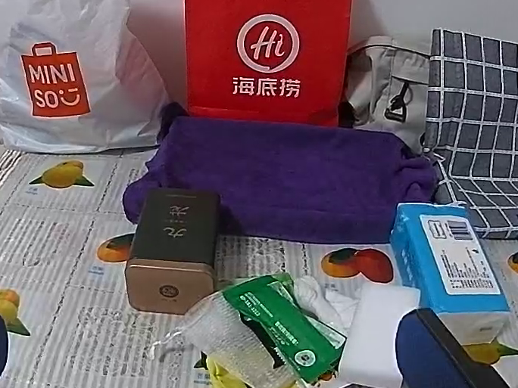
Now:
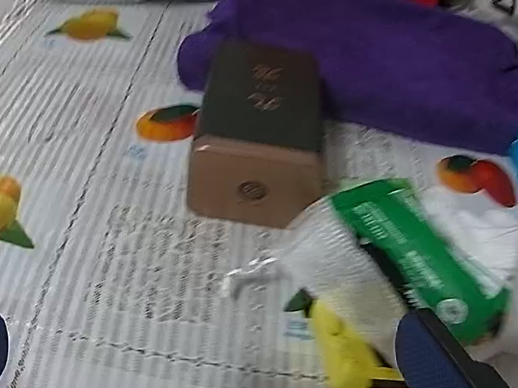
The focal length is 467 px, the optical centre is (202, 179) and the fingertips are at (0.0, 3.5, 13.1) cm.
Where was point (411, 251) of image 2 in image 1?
[277, 322]
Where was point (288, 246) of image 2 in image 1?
[188, 325]
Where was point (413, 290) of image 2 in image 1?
[277, 347]
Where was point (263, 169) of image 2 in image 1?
[175, 277]
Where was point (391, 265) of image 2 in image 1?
[264, 331]
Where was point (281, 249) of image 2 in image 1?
[184, 326]
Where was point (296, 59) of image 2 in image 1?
[201, 197]
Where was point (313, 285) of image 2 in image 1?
[206, 348]
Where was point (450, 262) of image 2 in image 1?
[308, 326]
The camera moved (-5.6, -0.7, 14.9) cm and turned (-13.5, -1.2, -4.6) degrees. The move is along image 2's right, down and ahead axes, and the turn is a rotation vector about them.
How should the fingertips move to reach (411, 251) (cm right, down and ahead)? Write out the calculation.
Same point in image 1: (277, 322)
Lens distortion: too large to triangulate
Depth by eye ≈ 24.9 cm
Right of the camera ≈ 12.1 cm
Down from the camera ≈ 4.2 cm
Offset = (right, down, depth) − fingertips = (12.1, 4.2, 24.9) − (0.0, 3.5, 13.1) = (12.1, 0.7, 11.8) cm
Would closing now pinch that exact spot? no
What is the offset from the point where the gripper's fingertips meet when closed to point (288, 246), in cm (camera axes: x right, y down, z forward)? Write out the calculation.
Same point in image 1: (188, 325)
Lens distortion: small
Corrected for the turn = (188, 325) rotated by (13.5, 1.2, 4.6) degrees = (191, 209)
Shift in x = 191 − 288 = -97 px
Pixels from centre = 191 − 202 = -11 px
Depth = (focal length × move right − pixels from centre × move ahead) / shift = (467 × (-5.6) − (-11) × 14.9) / (-97) = (-2615.2 − (-163.9)) / (-97) = -2451.3 / (-97) = 25.3 cm
Right of the camera = (x − centre x) × depth / focal length = (288 − 202) × 25.3 / 467 = 4.7 cm
Down from the camera = (y − centre y) × depth / focal length = (246 − 179) × 25.3 / 467 = 3.6 cm
Offset = (right, down, depth) − fingertips = (4.7, 3.6, 25.3) − (0.0, 3.5, 13.1) = (4.7, 0.1, 12.2) cm
Would closing now pinch that exact spot? no
